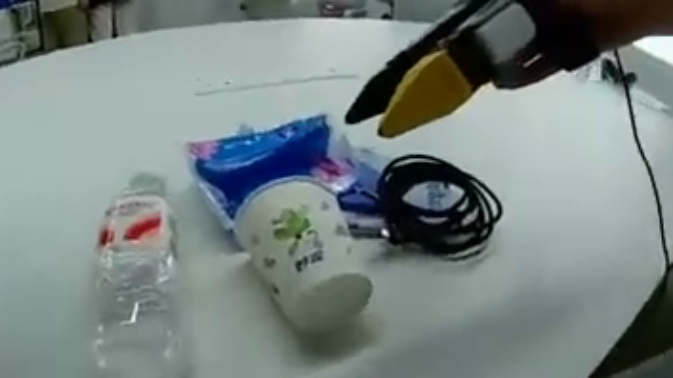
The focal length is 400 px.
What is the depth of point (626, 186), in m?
0.457
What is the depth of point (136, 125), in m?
0.468
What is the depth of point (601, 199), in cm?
41.6
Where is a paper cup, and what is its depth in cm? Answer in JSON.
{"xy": [292, 230], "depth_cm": 23.5}
